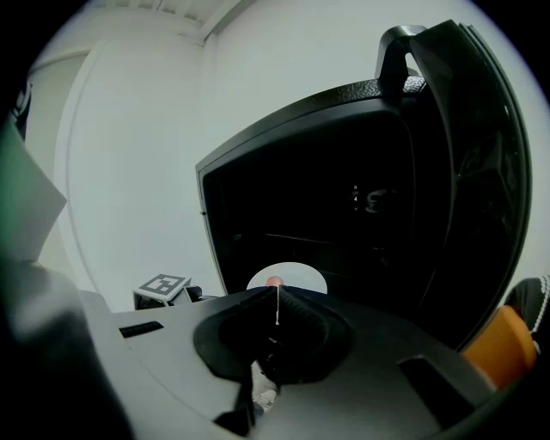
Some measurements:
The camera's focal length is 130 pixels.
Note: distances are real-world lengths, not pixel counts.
How far apart, point to point, are the spot at x=298, y=262 and the spot at x=357, y=115?
20.4 inches
How far apart, point to point, are the spot at x=326, y=260 and the spot at x=274, y=123?
17.8 inches
How far apart, point to point, are the spot at x=336, y=125 and the spot at x=333, y=117?
0.3 inches
is the spot at x=298, y=262 more distant from the lens than the spot at x=333, y=117
Yes or no?
yes
Which is the more distant of the spot at x=320, y=109 and the spot at x=326, y=260?
the spot at x=326, y=260
What's the depth to the spot at x=357, y=115?
3.0 inches
Is distance camera to the spot at x=274, y=123 smaller than 8 inches? Yes or no?
yes
